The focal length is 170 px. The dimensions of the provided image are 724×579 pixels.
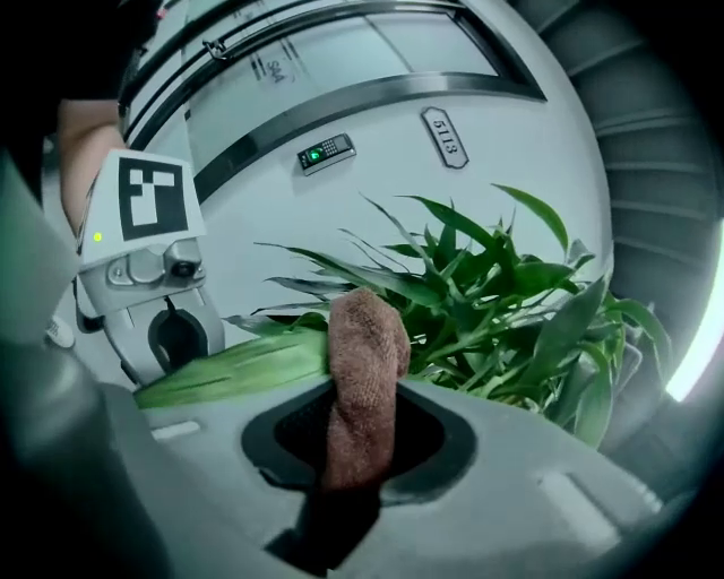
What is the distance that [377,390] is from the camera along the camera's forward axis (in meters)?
0.073

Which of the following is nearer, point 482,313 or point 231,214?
point 482,313

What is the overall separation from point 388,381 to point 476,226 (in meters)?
0.208

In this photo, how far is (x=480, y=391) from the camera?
132mm

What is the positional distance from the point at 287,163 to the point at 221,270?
19.79 inches

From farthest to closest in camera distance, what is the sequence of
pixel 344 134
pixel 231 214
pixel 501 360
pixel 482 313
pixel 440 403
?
pixel 231 214 > pixel 344 134 > pixel 482 313 > pixel 501 360 > pixel 440 403

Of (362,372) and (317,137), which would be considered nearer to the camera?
(362,372)

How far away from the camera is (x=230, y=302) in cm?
62.7

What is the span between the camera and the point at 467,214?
541 mm

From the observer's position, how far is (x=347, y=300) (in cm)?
10.1

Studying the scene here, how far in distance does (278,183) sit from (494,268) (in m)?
0.674

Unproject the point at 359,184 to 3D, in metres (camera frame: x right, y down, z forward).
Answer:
(-0.016, -0.354, 0.518)

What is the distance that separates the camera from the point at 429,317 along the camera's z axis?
27.1 centimetres

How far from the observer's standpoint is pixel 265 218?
54.1 cm

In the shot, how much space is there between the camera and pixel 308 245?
570mm

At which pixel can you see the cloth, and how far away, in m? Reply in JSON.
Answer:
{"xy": [365, 372], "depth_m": 0.076}

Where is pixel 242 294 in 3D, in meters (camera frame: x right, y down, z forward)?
(-0.501, 0.018, 0.617)

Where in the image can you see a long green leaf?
(238, 365)

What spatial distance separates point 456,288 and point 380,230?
1.208 feet
